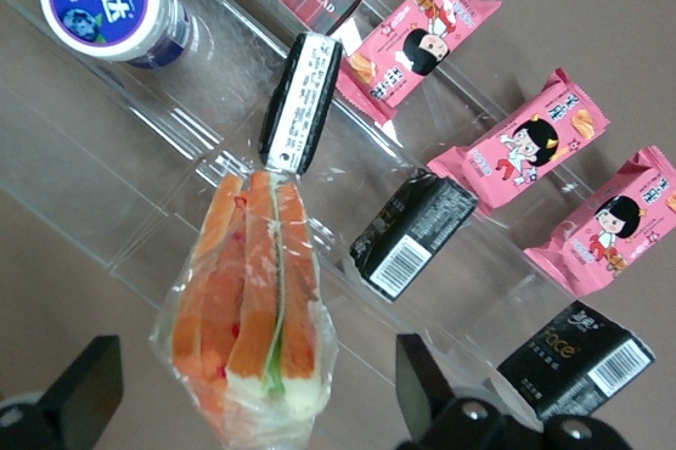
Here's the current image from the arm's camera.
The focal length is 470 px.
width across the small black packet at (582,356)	6.9 centimetres
